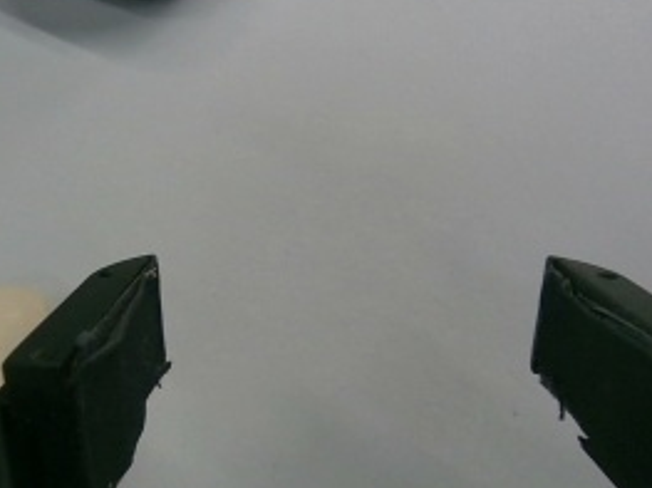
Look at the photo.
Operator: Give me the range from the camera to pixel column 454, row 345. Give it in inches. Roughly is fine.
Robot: Maybe 7 in.
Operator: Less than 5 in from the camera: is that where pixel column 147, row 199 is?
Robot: Nope
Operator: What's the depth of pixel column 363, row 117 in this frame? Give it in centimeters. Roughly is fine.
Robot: I'd say 23 cm.
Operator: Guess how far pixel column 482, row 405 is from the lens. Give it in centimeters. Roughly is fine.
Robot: Roughly 16 cm.
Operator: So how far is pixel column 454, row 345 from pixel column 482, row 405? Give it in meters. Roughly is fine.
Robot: roughly 0.02 m
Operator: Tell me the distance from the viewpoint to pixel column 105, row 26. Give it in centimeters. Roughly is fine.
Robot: Looks like 26 cm.
